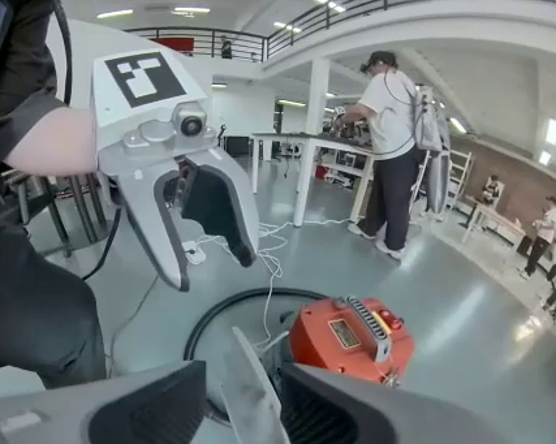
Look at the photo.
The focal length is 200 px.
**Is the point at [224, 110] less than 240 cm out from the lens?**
No.

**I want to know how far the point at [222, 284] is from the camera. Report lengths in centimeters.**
Around 98.1 cm.

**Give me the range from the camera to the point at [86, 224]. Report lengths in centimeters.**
Around 112.2 cm.

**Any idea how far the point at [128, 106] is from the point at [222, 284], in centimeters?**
Around 98.4 cm.

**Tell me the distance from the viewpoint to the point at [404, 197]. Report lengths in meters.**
Around 1.486 m.

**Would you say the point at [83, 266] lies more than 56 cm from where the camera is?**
Yes.

